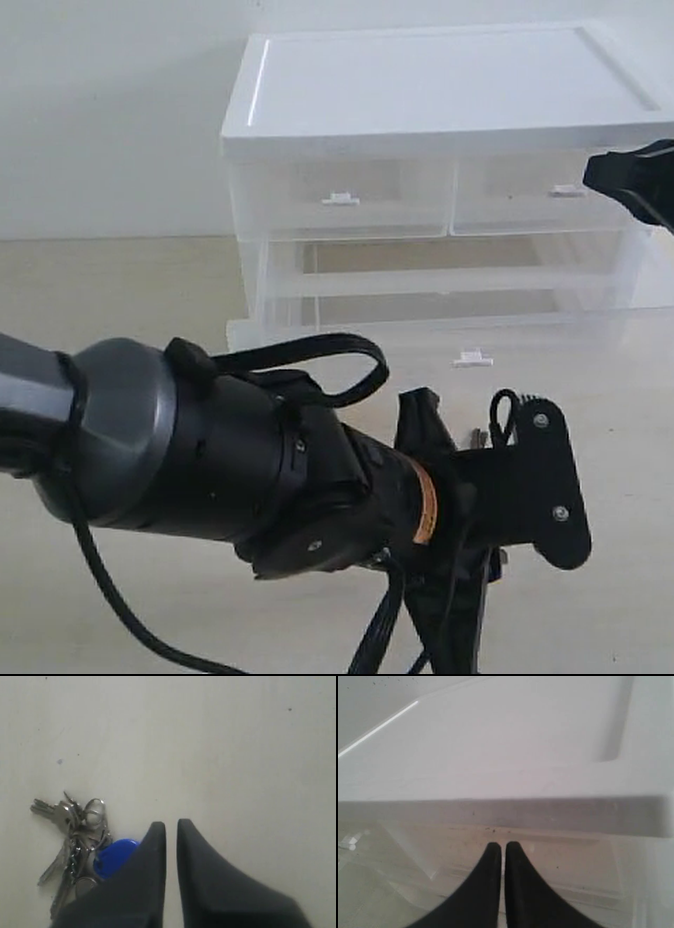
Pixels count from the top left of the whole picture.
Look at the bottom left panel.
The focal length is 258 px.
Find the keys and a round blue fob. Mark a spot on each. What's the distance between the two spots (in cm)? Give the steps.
Keys: at (71, 839), depth ≈ 18.1 cm
Round blue fob: at (112, 857), depth ≈ 17.0 cm
Gap in the image plane ≈ 3.3 cm
Depth gap = 18.1 − 17.0 = 1.1 cm
Straight-line distance = √(gap in the image plane² + depth gap²) = √(3.3² + 1.1²) = 3.5 cm
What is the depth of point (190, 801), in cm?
15.7
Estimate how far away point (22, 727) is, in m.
0.224
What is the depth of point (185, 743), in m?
0.163
